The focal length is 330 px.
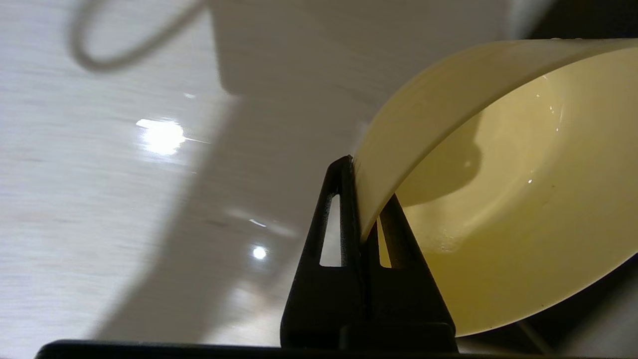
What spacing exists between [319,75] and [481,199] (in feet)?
0.425

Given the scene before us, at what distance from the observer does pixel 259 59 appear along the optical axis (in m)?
0.214

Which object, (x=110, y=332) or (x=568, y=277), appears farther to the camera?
(x=110, y=332)

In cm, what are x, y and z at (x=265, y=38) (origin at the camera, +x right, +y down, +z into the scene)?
(-3.5, -9.2, 20.8)

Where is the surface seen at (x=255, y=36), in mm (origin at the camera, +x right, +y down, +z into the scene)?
(-41, -93, 206)

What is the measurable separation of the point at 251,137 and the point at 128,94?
82mm

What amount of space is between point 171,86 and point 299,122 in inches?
3.50

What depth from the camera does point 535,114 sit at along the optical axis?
15.3cm

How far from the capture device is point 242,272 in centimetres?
28.7

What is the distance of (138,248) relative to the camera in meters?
0.247

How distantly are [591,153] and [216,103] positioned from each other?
21.5 cm

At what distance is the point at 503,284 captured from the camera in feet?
0.555

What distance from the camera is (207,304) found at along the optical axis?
0.946 ft

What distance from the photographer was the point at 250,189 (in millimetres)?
257

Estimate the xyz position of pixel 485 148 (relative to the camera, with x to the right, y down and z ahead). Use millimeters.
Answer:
(84, -17, 163)

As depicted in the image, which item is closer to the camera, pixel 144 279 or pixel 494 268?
pixel 494 268

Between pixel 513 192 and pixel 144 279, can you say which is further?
pixel 144 279

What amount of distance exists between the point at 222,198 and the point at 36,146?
119 millimetres

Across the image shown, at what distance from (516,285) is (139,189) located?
24.4cm

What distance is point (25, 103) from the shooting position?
189 mm

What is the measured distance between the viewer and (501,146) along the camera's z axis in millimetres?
163
